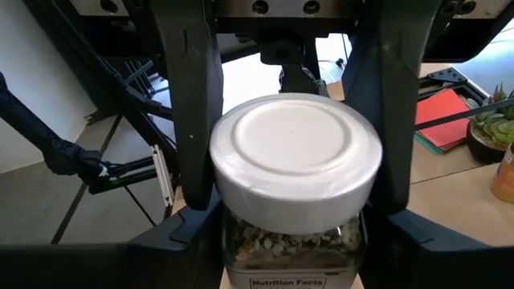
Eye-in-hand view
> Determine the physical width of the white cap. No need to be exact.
Just about 4 cm.
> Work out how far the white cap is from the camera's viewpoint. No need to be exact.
It's about 7 cm away.
